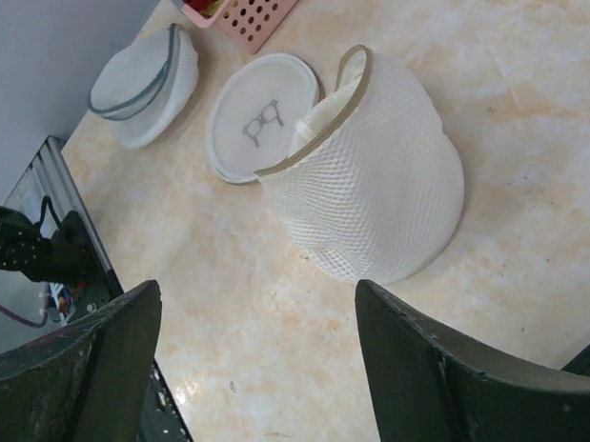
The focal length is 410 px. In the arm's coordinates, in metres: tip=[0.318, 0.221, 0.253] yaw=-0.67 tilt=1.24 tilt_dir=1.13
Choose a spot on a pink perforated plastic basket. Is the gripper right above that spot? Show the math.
Pink perforated plastic basket: pixel (247, 19)
Where the gripper would land: (417, 328)
Gap right in the image ~ -0.143 m
Gap up in the image ~ 0.351 m
Image right, in the arm's axes = (cos(yaw), sin(yaw)) = (cos(-0.67), sin(-0.67)) = (0.784, -0.621)
Image up, in the arm's axes = (-sin(yaw), cos(yaw)) = (0.621, 0.784)
Move = gap right * image right + gap up * image up = -0.143 * (0.784, -0.621) + 0.351 * (0.621, 0.784) = (0.106, 0.364) m
Goal = tip + move = (0.318, 0.221) + (0.106, 0.364) = (0.424, 0.585) m
Length of the move = sqrt(0.106**2 + 0.364**2) = 0.379 m
Lined up (within 0.02 m)? 0.379 >= 0.02, so no
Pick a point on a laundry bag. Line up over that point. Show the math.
Laundry bag: pixel (365, 186)
Where the gripper would land: (417, 328)
Gap right in the image ~ -0.002 m
Gap up in the image ~ 0.091 m
Image right, in the arm's axes = (cos(yaw), sin(yaw)) = (cos(-0.67), sin(-0.67)) = (0.784, -0.621)
Image up, in the arm's axes = (-sin(yaw), cos(yaw)) = (0.621, 0.784)
Move = gap right * image right + gap up * image up = -0.002 * (0.784, -0.621) + 0.091 * (0.621, 0.784) = (0.055, 0.073) m
Goal = tip + move = (0.318, 0.221) + (0.055, 0.073) = (0.373, 0.294) m
Length of the move = sqrt(0.055**2 + 0.073**2) = 0.091 m
Lined up before moving (within 0.02 m)? 0.091 >= 0.02, so no
